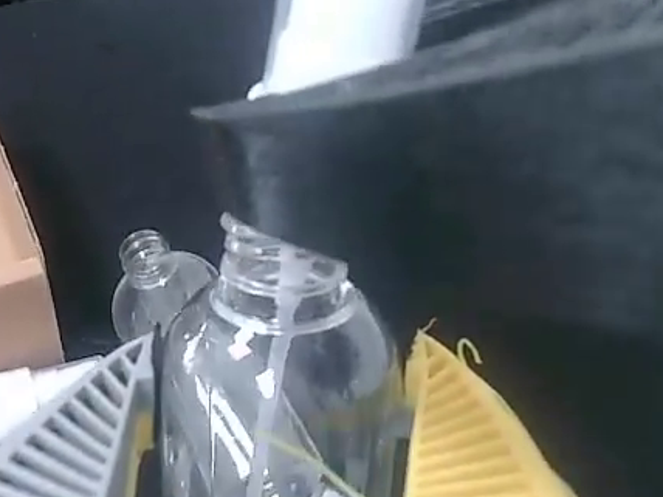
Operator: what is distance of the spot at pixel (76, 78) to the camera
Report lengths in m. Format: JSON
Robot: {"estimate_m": 0.413}
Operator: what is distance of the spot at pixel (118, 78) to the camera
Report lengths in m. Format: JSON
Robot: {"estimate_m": 0.417}
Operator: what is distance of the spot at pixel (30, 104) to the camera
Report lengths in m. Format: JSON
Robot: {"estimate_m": 0.387}
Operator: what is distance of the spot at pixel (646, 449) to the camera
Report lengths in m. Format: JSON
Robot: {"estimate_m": 0.267}
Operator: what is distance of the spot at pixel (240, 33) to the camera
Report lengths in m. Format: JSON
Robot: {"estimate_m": 0.473}
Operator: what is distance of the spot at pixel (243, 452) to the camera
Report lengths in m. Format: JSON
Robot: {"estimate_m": 0.112}
